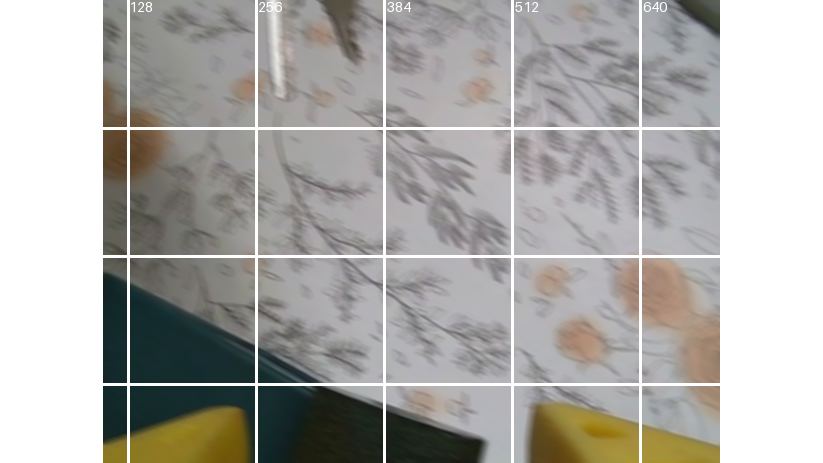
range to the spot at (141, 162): 0.270 meters
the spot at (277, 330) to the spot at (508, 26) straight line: 0.187 meters
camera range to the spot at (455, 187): 0.254 meters
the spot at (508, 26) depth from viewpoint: 0.280 meters
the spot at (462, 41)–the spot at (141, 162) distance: 0.173 meters
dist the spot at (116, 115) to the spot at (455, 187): 0.182 meters
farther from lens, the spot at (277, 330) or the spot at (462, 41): the spot at (462, 41)
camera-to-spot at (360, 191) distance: 0.257 meters
